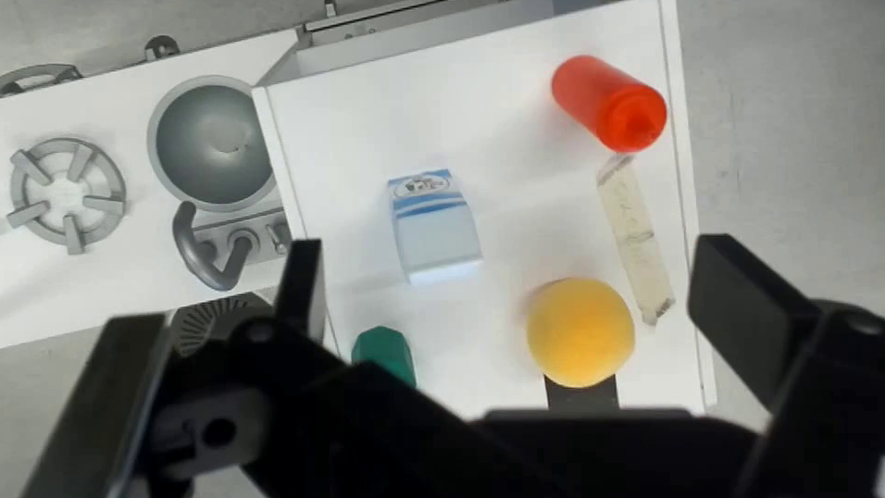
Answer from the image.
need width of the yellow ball about 62 millimetres
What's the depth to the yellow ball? about 397 millimetres
